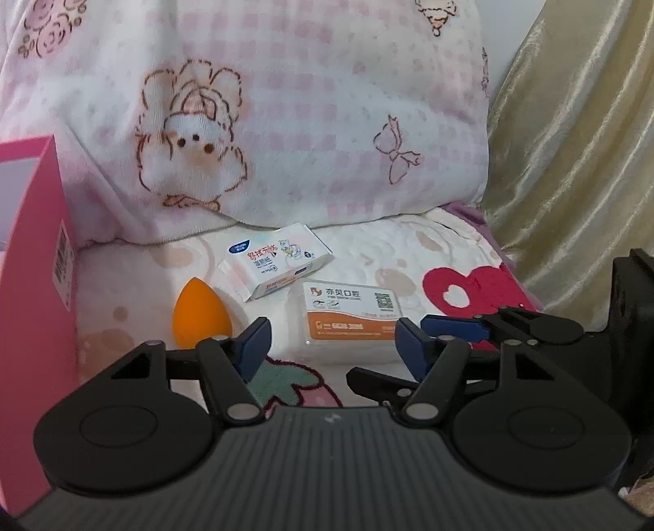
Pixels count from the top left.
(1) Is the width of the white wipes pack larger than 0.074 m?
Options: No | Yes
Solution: No
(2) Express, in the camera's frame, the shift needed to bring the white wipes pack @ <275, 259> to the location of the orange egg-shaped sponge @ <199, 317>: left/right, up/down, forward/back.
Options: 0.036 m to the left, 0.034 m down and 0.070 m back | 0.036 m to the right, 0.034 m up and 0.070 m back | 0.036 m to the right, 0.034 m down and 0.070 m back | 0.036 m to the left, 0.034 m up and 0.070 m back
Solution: 0.036 m to the left, 0.034 m down and 0.070 m back
